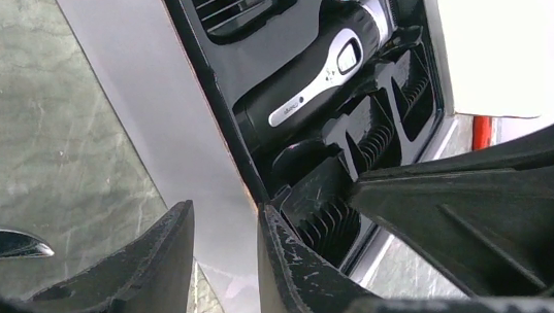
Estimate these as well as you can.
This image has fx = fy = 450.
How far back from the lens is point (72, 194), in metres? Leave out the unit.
0.168
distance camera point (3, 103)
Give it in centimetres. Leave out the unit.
14.7
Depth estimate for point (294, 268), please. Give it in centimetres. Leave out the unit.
8.9
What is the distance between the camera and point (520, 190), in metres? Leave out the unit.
0.166
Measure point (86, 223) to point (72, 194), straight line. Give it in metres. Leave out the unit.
0.014
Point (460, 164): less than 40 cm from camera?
yes
